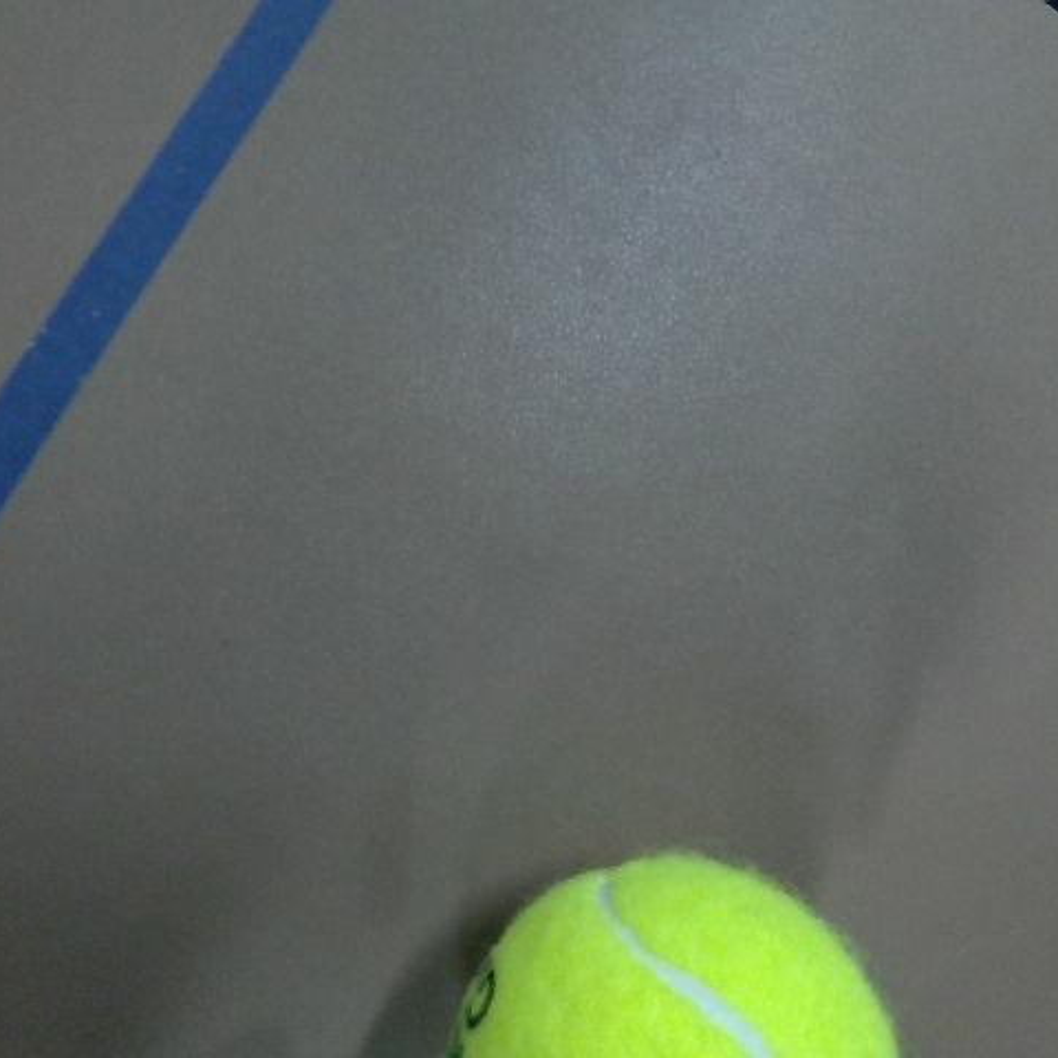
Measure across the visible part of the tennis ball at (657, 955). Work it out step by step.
Physical size ≈ 5.3 cm
Endpoints: (488, 955), (851, 955)
Size in the image = 851 - 488 = 363 px
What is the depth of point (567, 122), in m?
0.19
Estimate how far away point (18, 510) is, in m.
0.17
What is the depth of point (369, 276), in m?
0.18
